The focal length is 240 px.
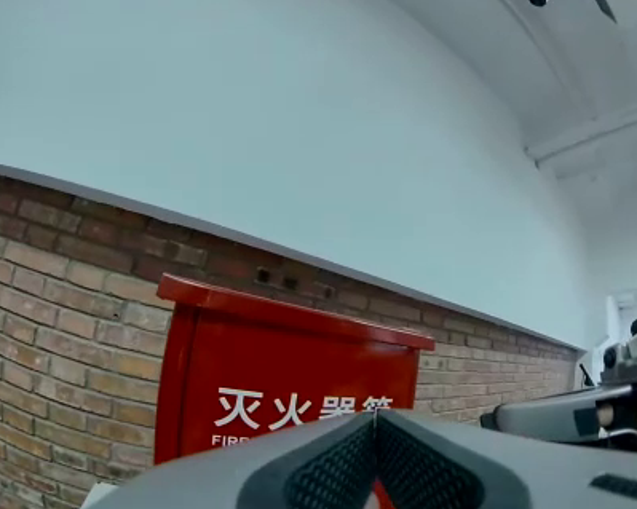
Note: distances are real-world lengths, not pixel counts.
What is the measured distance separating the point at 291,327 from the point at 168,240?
509 millimetres

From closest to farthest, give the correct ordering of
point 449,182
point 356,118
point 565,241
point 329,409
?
point 329,409, point 356,118, point 449,182, point 565,241

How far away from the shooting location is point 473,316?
0.928 m

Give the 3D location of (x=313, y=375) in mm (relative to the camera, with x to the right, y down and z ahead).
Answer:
(-10, 137, 255)

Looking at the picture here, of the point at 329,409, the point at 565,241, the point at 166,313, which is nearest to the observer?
the point at 329,409

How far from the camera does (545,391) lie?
1139 mm

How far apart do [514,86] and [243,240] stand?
2.119m

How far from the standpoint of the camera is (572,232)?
1.596 m

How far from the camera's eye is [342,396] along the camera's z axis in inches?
10.21

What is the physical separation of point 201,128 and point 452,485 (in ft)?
2.375

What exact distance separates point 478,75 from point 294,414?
83.92 inches

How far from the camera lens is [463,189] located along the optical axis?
898 millimetres

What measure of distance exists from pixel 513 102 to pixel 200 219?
2.232m

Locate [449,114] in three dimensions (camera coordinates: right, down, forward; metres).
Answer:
(0.591, -0.707, 0.991)

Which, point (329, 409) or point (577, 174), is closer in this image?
point (329, 409)

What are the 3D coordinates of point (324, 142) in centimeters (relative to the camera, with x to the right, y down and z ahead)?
(1.0, -32.3, 68.4)

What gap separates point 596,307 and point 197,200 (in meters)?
3.530

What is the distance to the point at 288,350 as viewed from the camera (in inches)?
9.95

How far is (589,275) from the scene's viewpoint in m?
1.724

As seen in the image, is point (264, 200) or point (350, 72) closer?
point (264, 200)

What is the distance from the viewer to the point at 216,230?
1.823 ft

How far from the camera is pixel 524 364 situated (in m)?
1.051

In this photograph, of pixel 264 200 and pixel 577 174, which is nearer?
pixel 264 200
